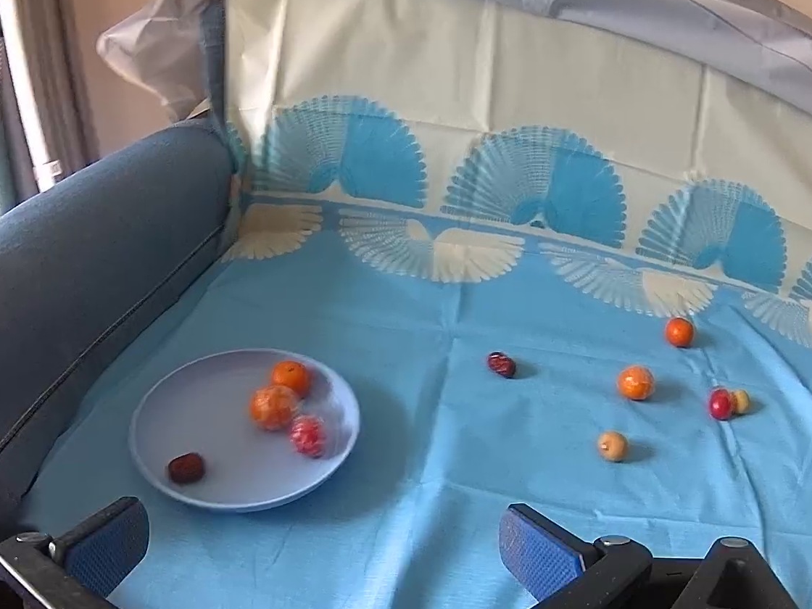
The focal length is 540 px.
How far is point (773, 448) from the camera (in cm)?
42.1
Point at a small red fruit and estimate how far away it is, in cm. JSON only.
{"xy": [307, 433], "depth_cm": 44.9}
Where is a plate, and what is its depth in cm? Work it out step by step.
Position in the image: (198, 410)
Edges: (133, 458), (357, 402)
Span in pixels = √((357 - 133)² + (458 - 402)²) = 231 px
Physical span ≈ 20.3 cm
Depth = focal length · physical span / span in pixels = 540 · 20.3 / 231 = 47.5 cm
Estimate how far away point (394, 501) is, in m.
0.425
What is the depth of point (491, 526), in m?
0.396
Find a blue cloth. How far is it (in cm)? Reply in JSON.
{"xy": [387, 557], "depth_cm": 38.0}
